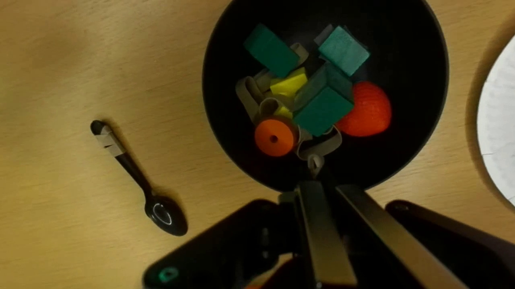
Q: If the teal block at pixel [344, 51] were in the middle of the frame, which direction, left or right, would the camera turn to put the green block at pixel [263, 44] there instead?
A: Left
Q: To drag the teal block at pixel [344, 51] toward the centre of the photo, which way should it be pulled, right or left?
A: Left
Q: Suppose a robot drags the white paper plate at pixel [496, 110] a little to the right. Relative to the image, is that away from the centre or toward the centre?
A: Away from the centre
Q: Would the horizontal pixel coordinate of the centre be larger than that of the white paper plate at pixel [496, 110]?
A: No
